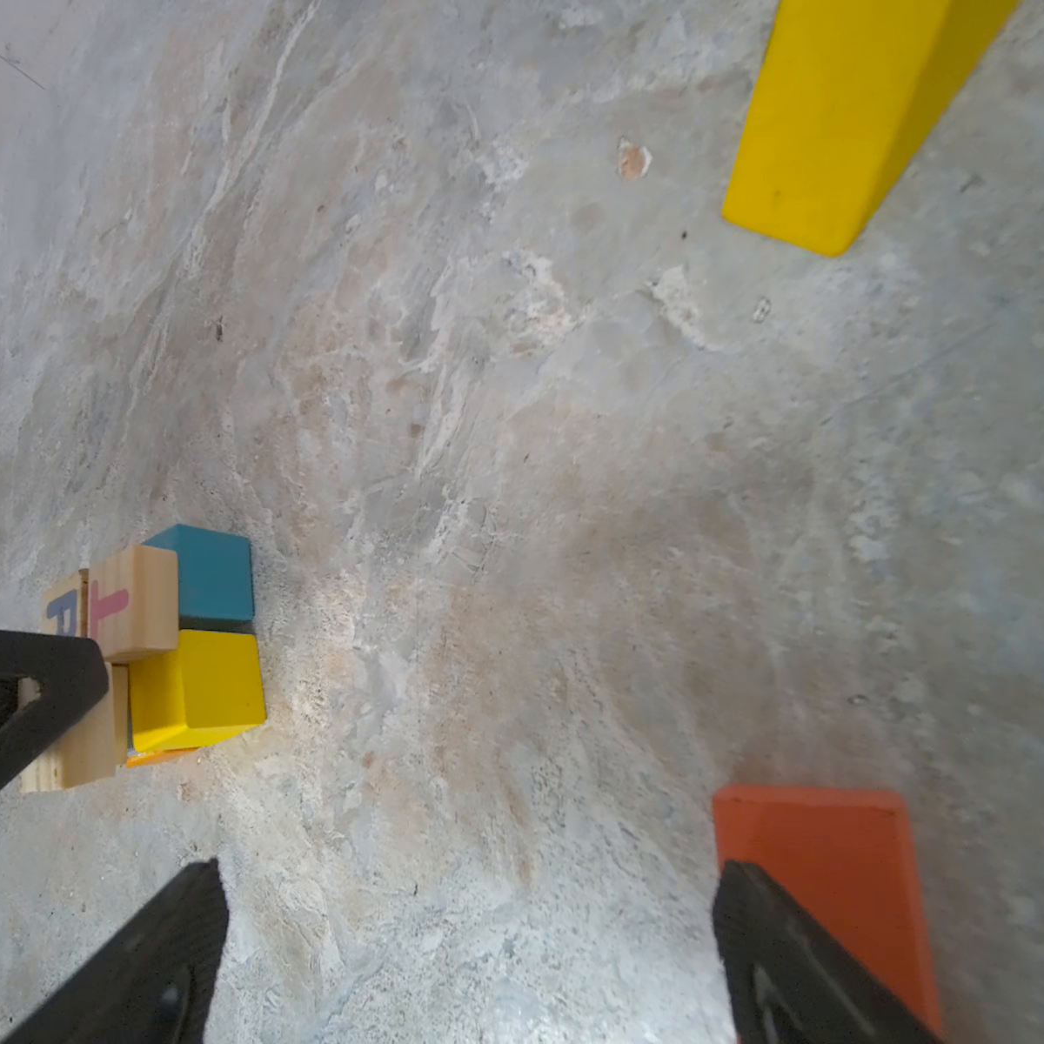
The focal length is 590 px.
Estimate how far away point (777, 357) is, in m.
0.125
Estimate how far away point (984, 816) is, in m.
0.099
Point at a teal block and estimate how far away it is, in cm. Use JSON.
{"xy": [214, 556], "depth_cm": 20.4}
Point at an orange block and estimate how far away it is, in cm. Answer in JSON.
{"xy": [829, 842], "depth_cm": 9.8}
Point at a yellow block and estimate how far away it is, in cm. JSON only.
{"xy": [870, 63], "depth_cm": 10.3}
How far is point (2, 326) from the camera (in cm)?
40.3
